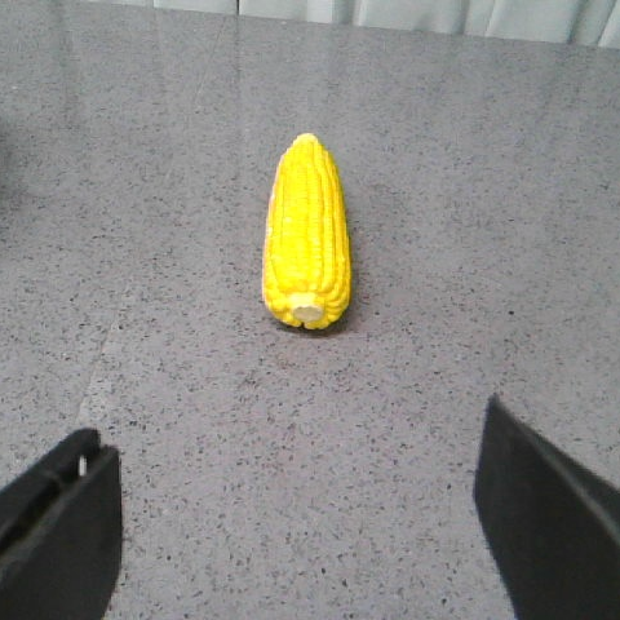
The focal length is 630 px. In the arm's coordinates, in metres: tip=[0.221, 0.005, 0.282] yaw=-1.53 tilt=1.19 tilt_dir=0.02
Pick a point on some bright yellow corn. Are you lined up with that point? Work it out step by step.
Bright yellow corn: pixel (308, 244)
Going straight down, the gripper lands: below the image
Gap right in the image ~ 0.013 m
Gap up in the image ~ 0.220 m
Image right, in the arm's axes = (cos(yaw), sin(yaw)) = (cos(-1.53), sin(-1.53)) = (0.041, -0.999)
Image up, in the arm's axes = (-sin(yaw), cos(yaw)) = (0.999, 0.041)
Move = gap right * image right + gap up * image up = 0.013 * (0.041, -0.999) + 0.220 * (0.999, 0.041) = (0.220, -0.004) m
Target = tip + move = (0.221, 0.005) + (0.220, -0.004) = (0.441, 0.001) m
Length of the move = sqrt(0.220**2 + (-0.004)**2) = 0.220 m
Lined up (within 0.02 m)? 0.220 >= 0.02, so no
